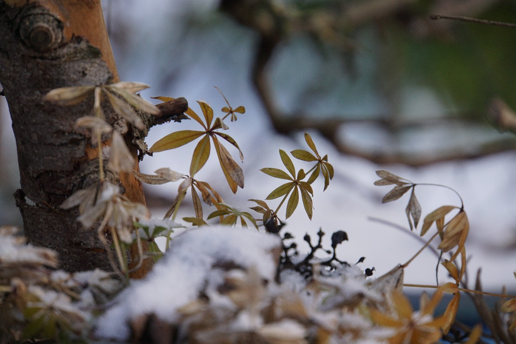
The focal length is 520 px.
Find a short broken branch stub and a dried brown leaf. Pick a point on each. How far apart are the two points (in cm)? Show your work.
Short broken branch stub: pixel (40, 29), depth ≈ 26.9 cm
Dried brown leaf: pixel (69, 95), depth ≈ 24.6 cm
Offset across the image ≈ 4.4 cm
Depth offset = 26.9 − 24.6 = 2.3 cm
Total distance = √(offset across the image² + depth offset²) = √(4.4² + 2.3²) = 5.0 cm
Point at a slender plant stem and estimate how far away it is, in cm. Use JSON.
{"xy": [100, 158], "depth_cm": 24.7}
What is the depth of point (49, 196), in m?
0.299
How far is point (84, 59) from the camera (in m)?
0.286
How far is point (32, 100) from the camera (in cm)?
28.2
